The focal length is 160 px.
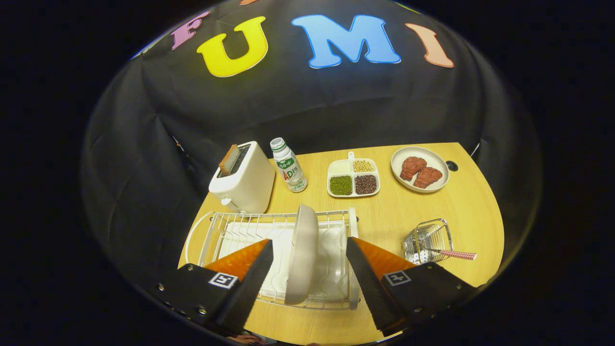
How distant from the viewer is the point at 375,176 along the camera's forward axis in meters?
0.451

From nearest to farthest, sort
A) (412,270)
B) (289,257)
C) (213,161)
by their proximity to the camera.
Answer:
(412,270)
(289,257)
(213,161)

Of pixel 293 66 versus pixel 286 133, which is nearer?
pixel 293 66

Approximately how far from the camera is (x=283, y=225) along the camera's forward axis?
396 millimetres

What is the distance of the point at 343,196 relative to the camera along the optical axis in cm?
41.8

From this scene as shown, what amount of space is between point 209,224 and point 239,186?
0.286m

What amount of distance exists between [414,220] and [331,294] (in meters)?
0.281

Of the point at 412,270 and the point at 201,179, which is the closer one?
the point at 412,270

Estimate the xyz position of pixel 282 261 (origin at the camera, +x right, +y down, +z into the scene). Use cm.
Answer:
(-7.0, 22.2, 32.1)

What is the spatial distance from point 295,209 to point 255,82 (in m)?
0.536

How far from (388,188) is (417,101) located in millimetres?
440

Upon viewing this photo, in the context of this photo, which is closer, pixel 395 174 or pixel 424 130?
pixel 395 174

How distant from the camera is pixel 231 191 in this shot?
34.8cm

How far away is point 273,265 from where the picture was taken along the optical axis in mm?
316

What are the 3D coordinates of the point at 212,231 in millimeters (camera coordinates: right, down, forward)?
(-286, 171, 362)

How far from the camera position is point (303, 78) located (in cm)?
44.4

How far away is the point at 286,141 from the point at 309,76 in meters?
0.333

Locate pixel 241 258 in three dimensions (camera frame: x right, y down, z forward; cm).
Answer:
(-5.6, 7.2, 10.1)

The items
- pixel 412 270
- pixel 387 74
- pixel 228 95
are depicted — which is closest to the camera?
pixel 412 270

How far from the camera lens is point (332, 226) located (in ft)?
1.191

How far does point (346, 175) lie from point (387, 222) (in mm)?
207

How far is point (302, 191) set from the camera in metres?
0.493

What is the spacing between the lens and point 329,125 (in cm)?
59.3
